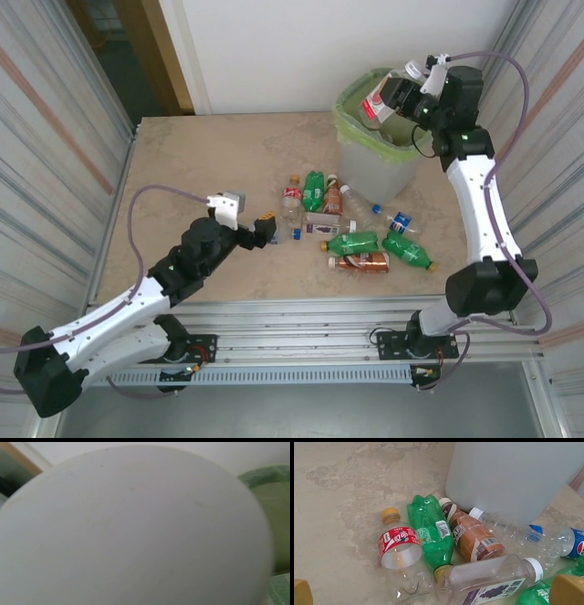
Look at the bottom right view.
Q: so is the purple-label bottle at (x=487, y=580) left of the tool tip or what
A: no
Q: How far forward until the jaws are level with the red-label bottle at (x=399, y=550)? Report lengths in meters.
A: That'd be 0.191 m.
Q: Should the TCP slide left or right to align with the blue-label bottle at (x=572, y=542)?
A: Right, I think.
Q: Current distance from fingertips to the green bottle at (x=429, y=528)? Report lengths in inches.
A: roughly 12.0 in
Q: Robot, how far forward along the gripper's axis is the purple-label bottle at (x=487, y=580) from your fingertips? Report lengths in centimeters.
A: Around 16.4 cm forward.
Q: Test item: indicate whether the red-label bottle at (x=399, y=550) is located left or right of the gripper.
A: Left, I think.
